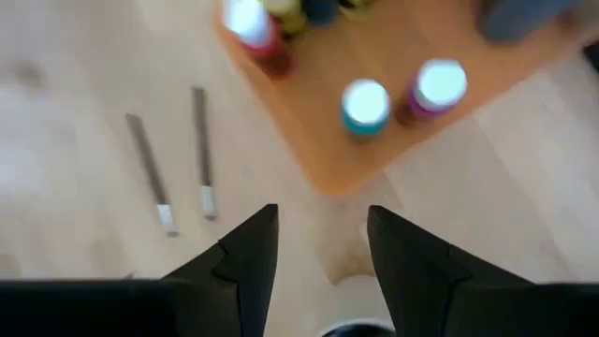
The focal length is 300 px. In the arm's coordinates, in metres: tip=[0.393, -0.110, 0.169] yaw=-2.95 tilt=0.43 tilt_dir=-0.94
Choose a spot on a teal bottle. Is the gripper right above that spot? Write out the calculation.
Teal bottle: at (365, 106)
Going straight down, the gripper lands at: (346, 191)
Error right in the image: about 0.015 m
Error up in the image: about 0.058 m
Image right, in the arm's axes = (cos(yaw), sin(yaw)) = (cos(-2.95), sin(-2.95)) = (-0.982, -0.190)
Image up, in the arm's axes = (-sin(yaw), cos(yaw)) = (0.190, -0.982)
Move = error right * image right + error up * image up = 0.015 * (-0.982, -0.190) + 0.058 * (0.190, -0.982) = (-0.004, -0.060) m
New position = tip + move = (0.393, -0.110) + (-0.004, -0.060) = (0.389, -0.170) m
Length of the move = sqrt((-0.004)^2 + (-0.060)^2) = 0.060 m
Lined up (within 0.02 m)? 0.060 >= 0.02, so no
